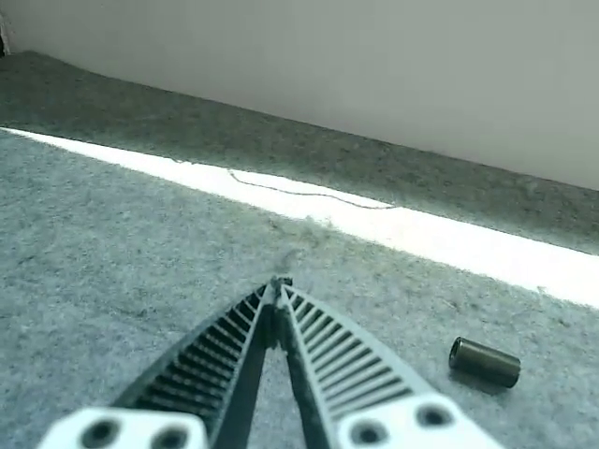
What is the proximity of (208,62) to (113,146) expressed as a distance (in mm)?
152

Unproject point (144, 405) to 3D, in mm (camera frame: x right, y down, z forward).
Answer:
(-30, 35, 81)

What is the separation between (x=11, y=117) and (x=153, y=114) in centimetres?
12.9

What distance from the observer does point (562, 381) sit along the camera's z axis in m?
0.251

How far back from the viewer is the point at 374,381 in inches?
3.45

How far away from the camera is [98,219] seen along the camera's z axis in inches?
12.21

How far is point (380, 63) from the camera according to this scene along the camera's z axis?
0.423 meters

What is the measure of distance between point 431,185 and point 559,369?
195 mm

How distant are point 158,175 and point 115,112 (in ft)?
0.415

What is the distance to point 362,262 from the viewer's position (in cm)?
30.8

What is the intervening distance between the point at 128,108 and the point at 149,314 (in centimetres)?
27.8

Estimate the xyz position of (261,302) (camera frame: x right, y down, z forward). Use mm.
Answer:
(-11, 23, 122)

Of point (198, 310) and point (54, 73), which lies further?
point (54, 73)

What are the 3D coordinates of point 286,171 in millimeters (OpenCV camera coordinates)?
(-12, -49, 391)

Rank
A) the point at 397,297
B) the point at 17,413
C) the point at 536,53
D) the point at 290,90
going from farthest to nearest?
the point at 290,90 > the point at 536,53 > the point at 397,297 > the point at 17,413

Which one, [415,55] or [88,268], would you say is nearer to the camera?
[88,268]

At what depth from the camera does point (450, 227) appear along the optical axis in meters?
0.356

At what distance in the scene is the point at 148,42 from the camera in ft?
1.558

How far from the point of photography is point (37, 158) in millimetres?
359

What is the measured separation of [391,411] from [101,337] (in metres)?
0.206

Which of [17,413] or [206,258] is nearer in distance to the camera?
[17,413]

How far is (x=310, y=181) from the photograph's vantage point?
15.06 inches

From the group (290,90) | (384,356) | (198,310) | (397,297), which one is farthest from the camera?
(290,90)
